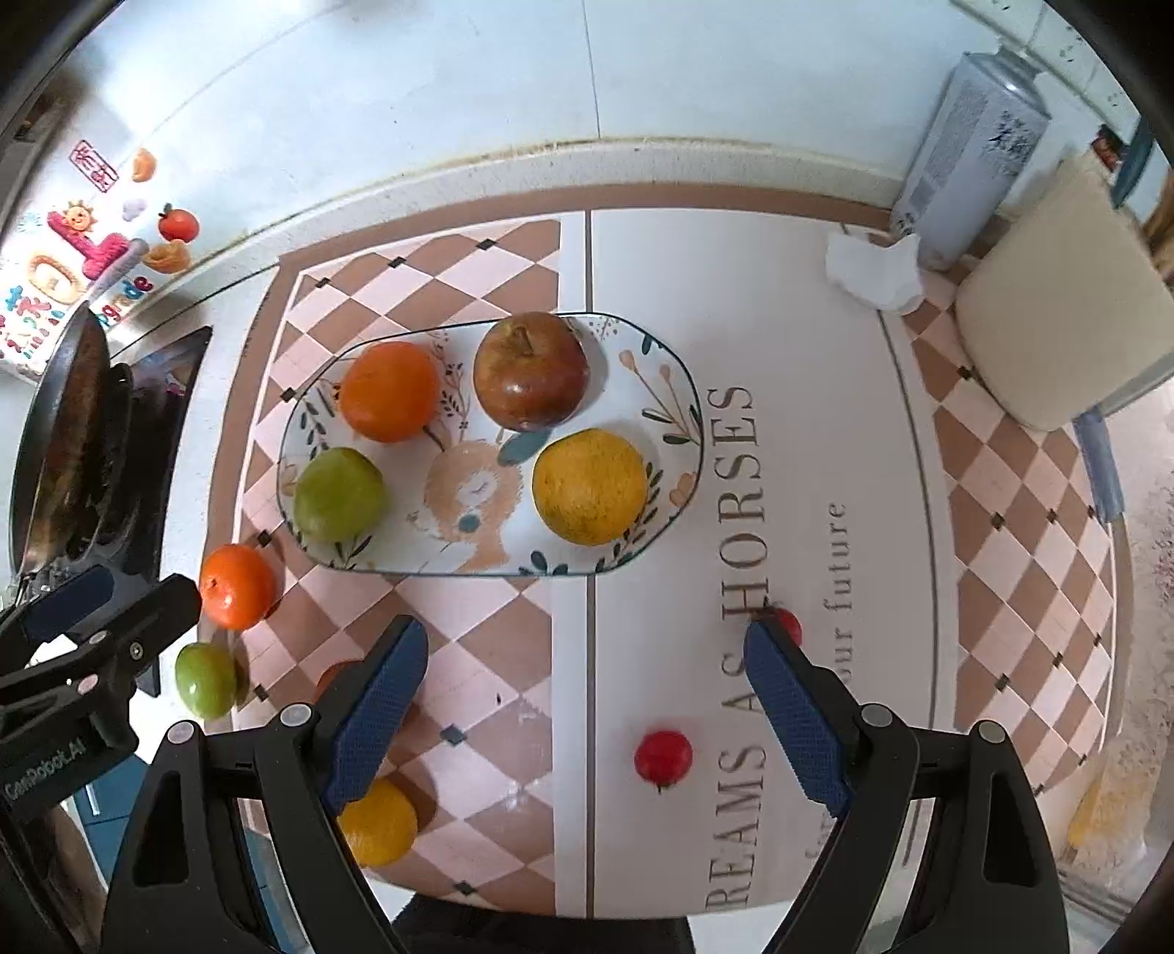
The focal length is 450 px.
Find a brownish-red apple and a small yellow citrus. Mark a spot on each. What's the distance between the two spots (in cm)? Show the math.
Brownish-red apple: at (532, 376), depth ≈ 22.0 cm
Small yellow citrus: at (588, 478), depth ≈ 20.6 cm
Difference across the image ≈ 5.9 cm
Depth difference = 22.0 − 20.6 = 1.4 cm
Total distance = √(difference across the image² + depth difference²) = √(5.9² + 1.4²) = 6.1 cm
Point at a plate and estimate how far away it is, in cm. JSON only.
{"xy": [462, 514], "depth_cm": 26.4}
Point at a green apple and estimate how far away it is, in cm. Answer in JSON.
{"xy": [340, 498], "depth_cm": 22.7}
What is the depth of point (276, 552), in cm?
28.2
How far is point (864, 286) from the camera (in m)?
0.273
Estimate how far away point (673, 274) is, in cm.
29.9
